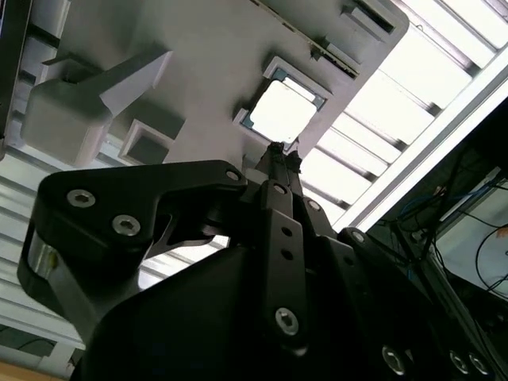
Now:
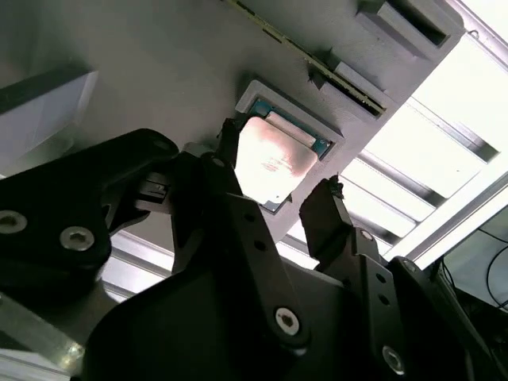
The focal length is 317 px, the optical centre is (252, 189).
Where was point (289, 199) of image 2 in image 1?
[297, 140]
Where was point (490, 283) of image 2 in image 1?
[480, 267]
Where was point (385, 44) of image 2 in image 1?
[360, 33]
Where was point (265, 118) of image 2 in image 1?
[282, 82]
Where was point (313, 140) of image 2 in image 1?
[313, 97]
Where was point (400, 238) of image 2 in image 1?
[377, 177]
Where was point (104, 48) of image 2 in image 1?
[178, 34]
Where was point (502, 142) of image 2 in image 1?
[443, 102]
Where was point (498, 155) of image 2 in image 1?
[443, 111]
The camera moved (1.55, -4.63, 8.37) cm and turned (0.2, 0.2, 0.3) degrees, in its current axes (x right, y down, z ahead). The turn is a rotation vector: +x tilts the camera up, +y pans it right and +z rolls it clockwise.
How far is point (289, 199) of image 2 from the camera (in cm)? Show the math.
Same point in image 1: (297, 140)
Lens distortion: small
With the camera's turn undone = (297, 140) rotated by (-0.2, -0.2, -0.3) degrees = (296, 141)
Disparity in y = 141 - 199 = -58 px
Pixels from centre = 141 - 189 = -48 px
Depth = (focal length * move down - pixels from centre * move ahead) / disparity = (317 * (-4.63) - (-48) * 8.37) / (-58) = (-1467.71 - (-401.76)) / (-58) = -1065.95 / (-58) = 18.4 cm
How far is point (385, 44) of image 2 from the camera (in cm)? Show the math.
Same point in image 1: (360, 33)
Lens distortion: small
With the camera's turn undone = (360, 33) rotated by (-0.2, -0.2, -0.3) degrees = (358, 34)
Disparity in x = 358 - 385 = -27 px
Pixels from centre = 358 - 252 = 106 px
Depth = (focal length * move right - pixels from centre * move ahead) / disparity = (317 * 1.55 - 106 * 8.37) / (-27) = (491.35 - 887.22) / (-27) = -395.87 / (-27) = 14.7 cm
